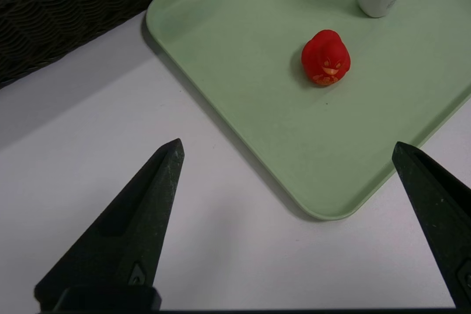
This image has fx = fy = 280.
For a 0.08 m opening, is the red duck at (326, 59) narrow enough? yes
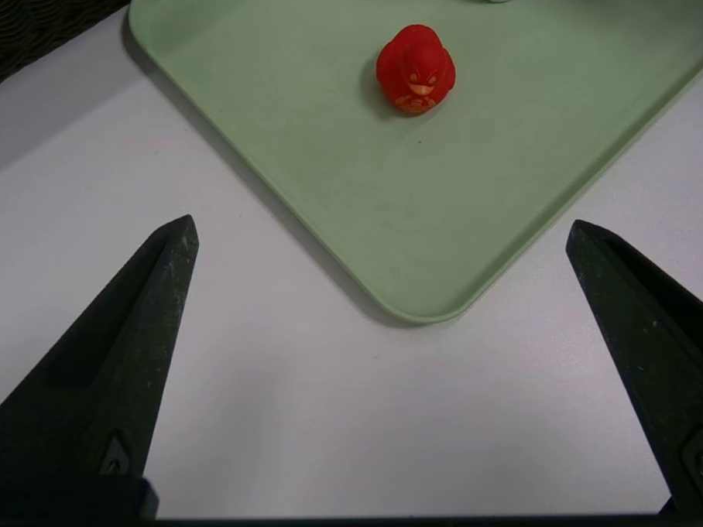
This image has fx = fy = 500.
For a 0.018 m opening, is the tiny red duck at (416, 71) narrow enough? no
